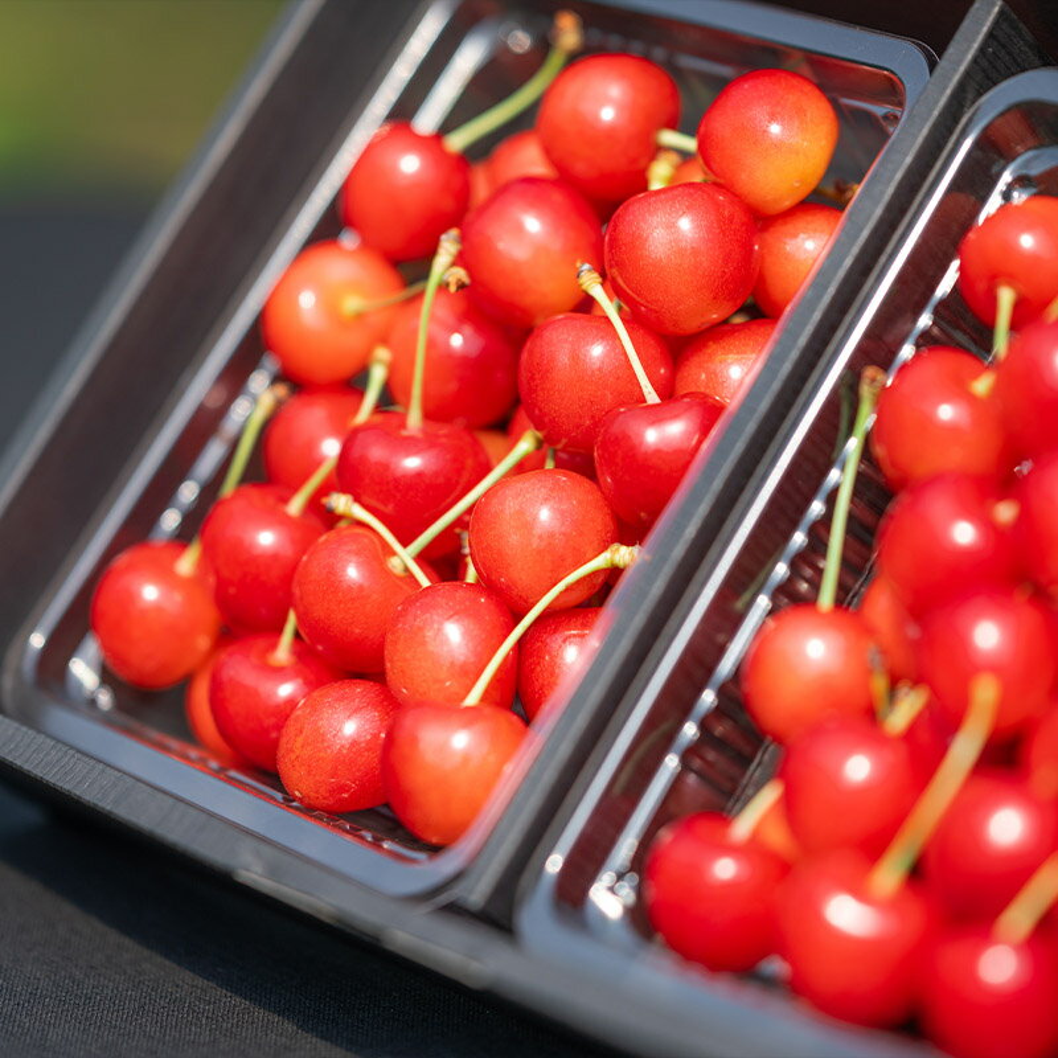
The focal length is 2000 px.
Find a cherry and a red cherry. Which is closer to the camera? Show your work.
Cherry: pixel (585, 376), depth: about 31.8 cm
Red cherry: pixel (852, 939), depth: about 25.3 cm
Depths: 25.3 < 31.8
Answer: red cherry
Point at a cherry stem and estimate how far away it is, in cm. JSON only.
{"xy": [845, 488], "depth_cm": 29.5}
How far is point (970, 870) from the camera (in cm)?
25.4
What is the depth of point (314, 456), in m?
0.360
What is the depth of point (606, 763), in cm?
28.4
